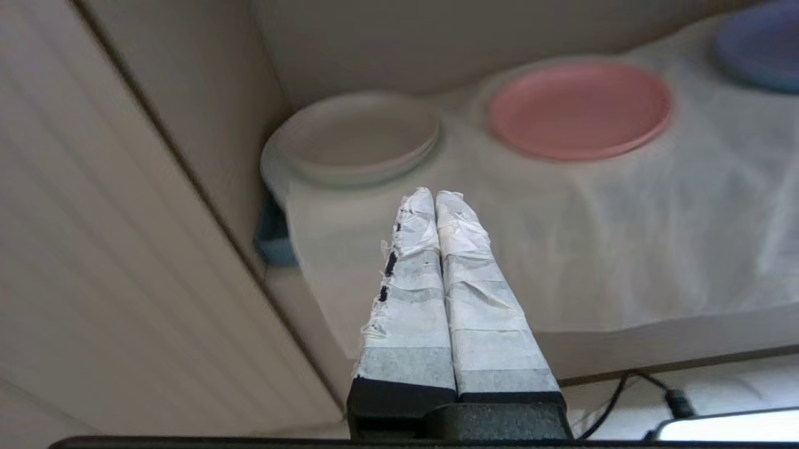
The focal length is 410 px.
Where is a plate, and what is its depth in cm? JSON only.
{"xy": [578, 109], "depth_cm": 50.1}
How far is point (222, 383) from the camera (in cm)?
57.7
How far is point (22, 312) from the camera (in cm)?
45.5
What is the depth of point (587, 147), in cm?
45.2
